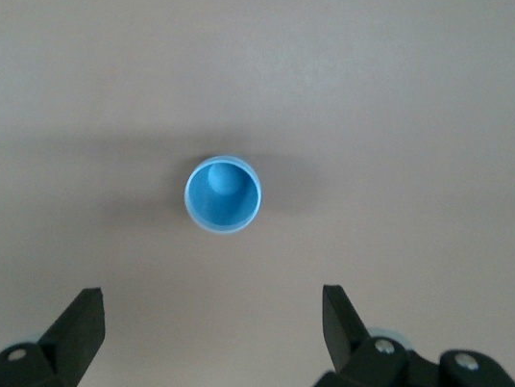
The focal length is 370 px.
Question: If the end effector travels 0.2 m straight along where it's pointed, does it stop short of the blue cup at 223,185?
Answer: Yes.

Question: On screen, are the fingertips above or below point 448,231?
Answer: Below.

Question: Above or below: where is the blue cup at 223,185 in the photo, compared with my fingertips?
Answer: Above.

